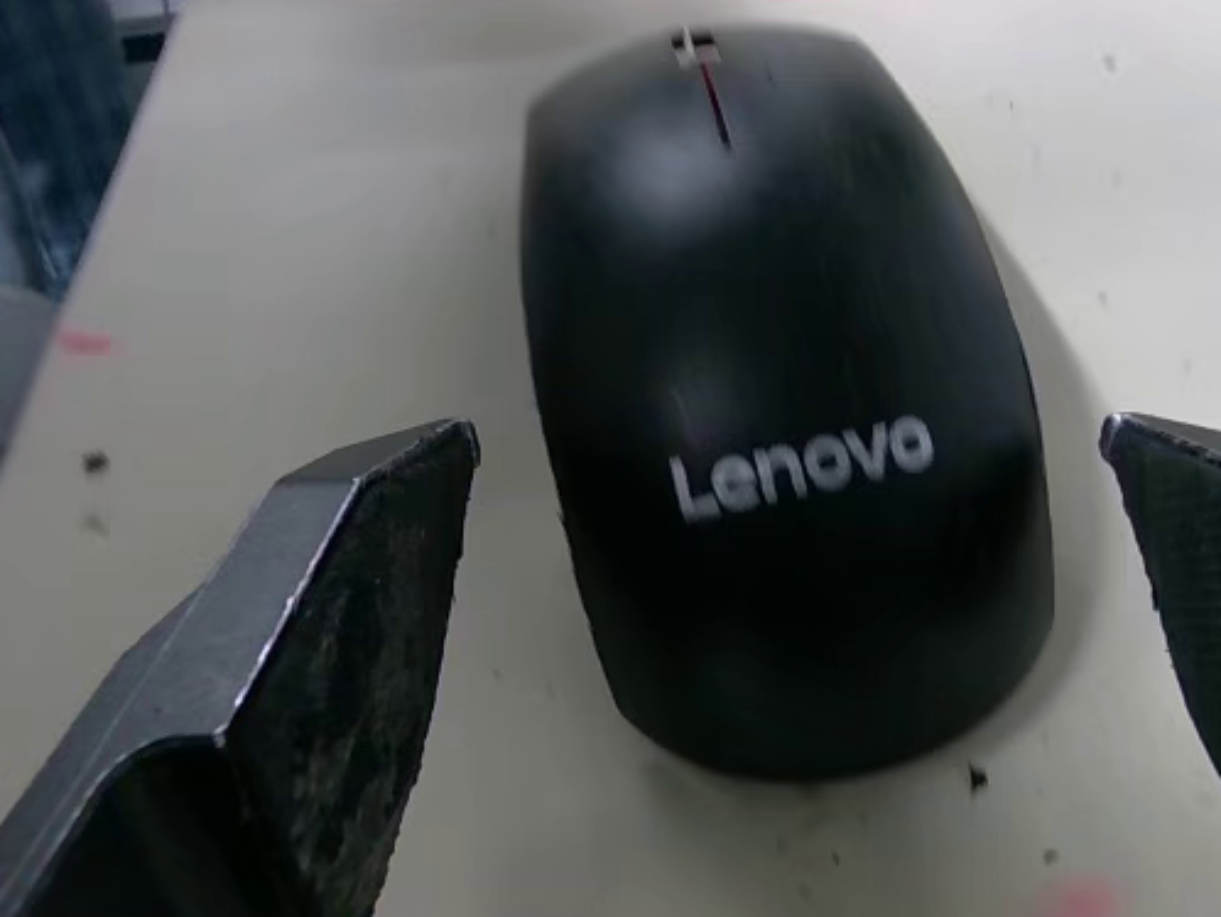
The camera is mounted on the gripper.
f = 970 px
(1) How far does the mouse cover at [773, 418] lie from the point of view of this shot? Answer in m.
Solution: 0.103 metres
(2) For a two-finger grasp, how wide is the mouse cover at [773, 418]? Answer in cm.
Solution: 6.1 centimetres
